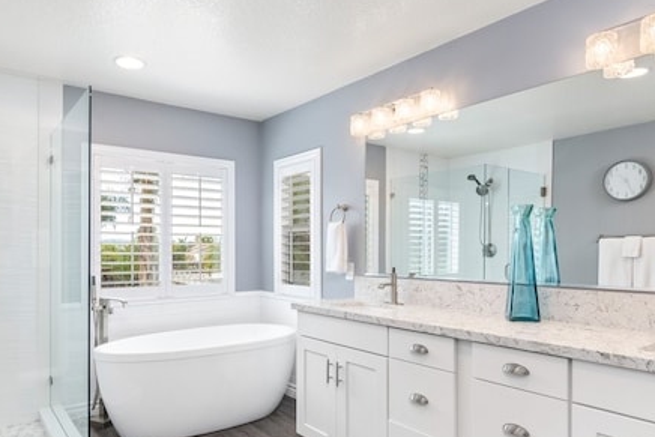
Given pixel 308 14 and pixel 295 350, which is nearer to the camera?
pixel 308 14

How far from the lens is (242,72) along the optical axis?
3088mm

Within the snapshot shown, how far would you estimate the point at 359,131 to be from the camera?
3.18m

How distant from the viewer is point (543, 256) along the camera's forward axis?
2.23 metres

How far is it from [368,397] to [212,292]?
2012 millimetres

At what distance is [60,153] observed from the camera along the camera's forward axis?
2943mm

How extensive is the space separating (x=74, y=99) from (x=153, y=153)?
67 cm

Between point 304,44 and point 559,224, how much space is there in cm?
168

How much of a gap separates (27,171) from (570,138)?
3360 mm

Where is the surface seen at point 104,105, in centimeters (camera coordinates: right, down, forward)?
(-173, -86, 342)

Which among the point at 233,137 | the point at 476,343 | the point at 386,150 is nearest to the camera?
the point at 476,343

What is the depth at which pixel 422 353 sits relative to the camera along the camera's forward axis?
2.06m

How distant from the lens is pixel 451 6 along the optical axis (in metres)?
2.32

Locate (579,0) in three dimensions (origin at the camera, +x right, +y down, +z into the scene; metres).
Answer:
(1.12, -0.97, 2.19)

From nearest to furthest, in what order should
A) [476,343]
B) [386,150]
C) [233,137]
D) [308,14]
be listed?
[476,343] → [308,14] → [386,150] → [233,137]

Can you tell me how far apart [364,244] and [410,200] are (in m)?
0.46

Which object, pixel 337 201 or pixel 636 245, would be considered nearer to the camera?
pixel 636 245

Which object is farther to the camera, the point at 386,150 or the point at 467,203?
the point at 386,150

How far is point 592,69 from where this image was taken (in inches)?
82.9

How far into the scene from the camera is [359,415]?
7.68 ft

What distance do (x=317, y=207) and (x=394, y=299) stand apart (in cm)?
106

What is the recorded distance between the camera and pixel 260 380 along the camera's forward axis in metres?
3.05

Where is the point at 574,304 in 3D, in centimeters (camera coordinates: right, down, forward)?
(113, 40, 213)
